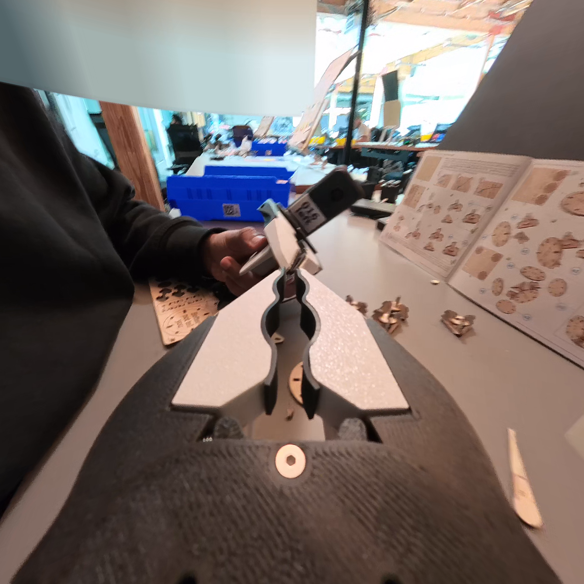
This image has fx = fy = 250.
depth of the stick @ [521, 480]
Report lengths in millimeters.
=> 153
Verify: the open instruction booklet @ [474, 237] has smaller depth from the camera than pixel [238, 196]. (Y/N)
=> Y
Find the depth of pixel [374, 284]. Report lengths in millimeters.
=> 357
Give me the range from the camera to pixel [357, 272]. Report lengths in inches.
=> 15.3
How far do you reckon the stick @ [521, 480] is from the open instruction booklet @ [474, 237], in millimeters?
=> 280
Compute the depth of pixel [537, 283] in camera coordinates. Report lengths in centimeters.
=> 26.3
